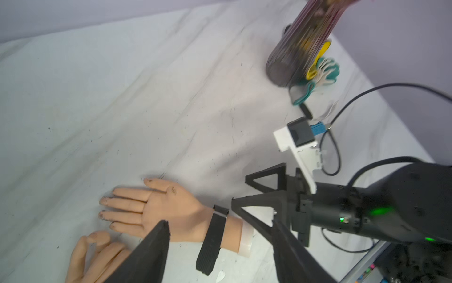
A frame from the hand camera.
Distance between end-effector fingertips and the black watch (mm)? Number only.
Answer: 125
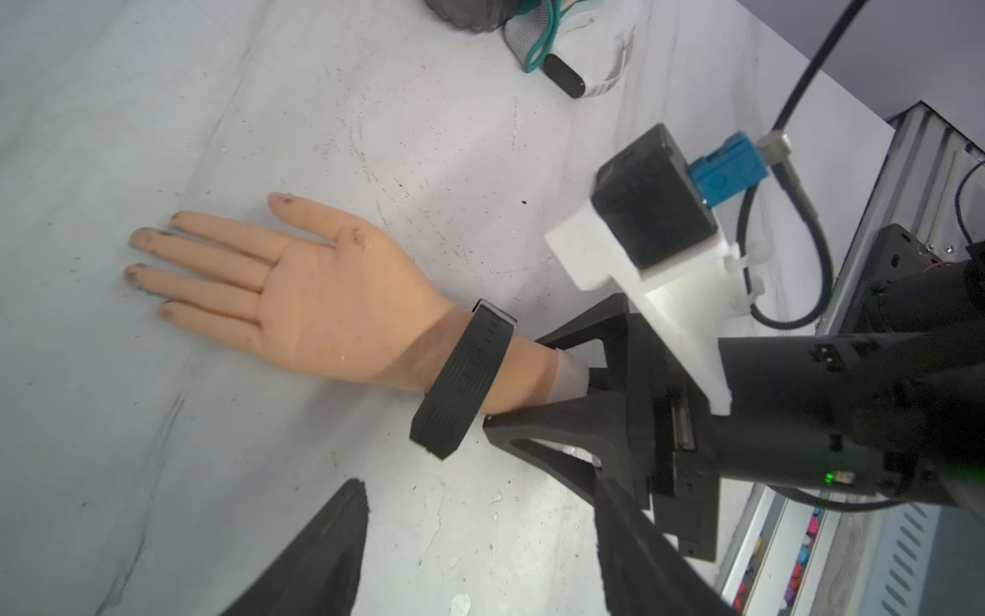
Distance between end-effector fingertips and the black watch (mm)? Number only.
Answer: 66
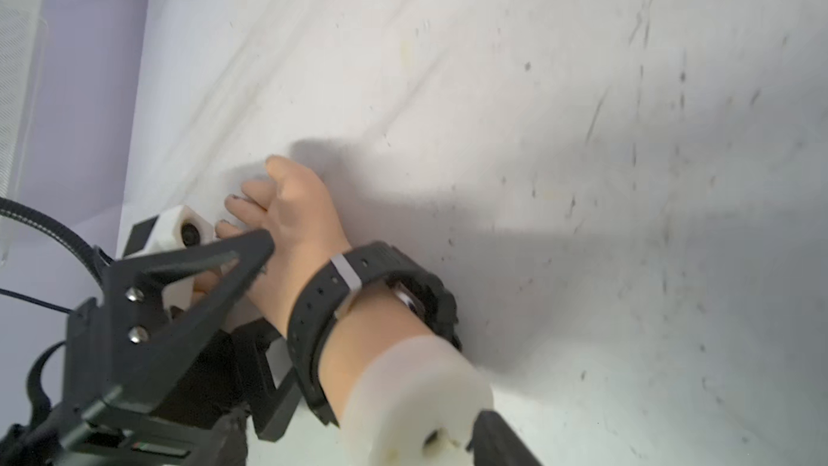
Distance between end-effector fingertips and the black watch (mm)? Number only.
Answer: 71
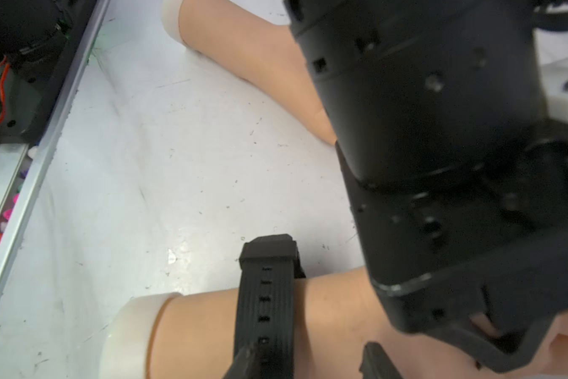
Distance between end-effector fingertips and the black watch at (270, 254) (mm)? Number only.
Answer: 43
